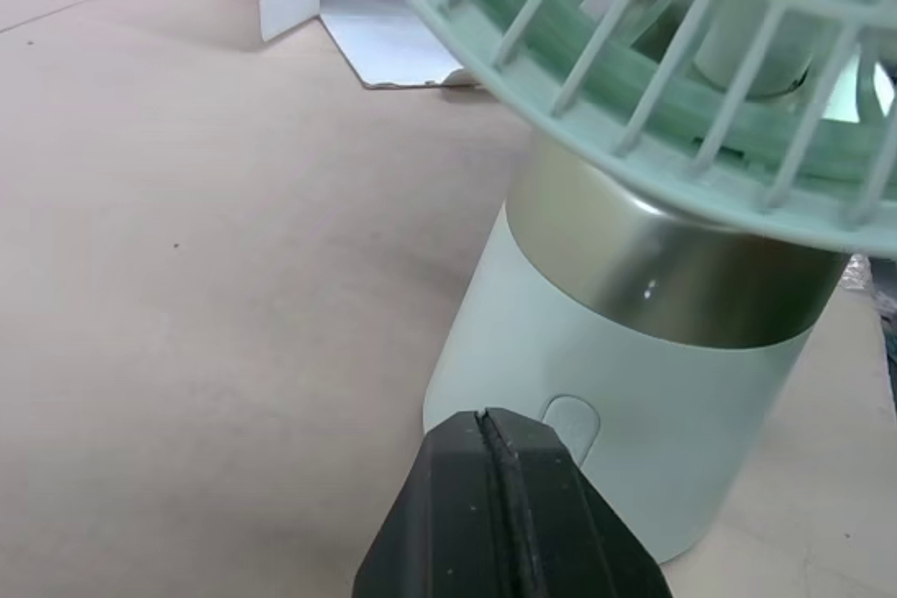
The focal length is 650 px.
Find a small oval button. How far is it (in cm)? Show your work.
Location: (576, 426)
Edge pixels: (554, 397), (591, 443)
Size in the image = sqrt((591 - 554)^2 + (443 - 397)^2) = 59 px
Physical size ≈ 1.2 cm
Depth = focal length * physical size / size in the image = 650 * 1.2 / 59 = 13.2 cm
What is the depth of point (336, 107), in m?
0.283
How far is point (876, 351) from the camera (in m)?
0.227
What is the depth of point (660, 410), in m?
0.125
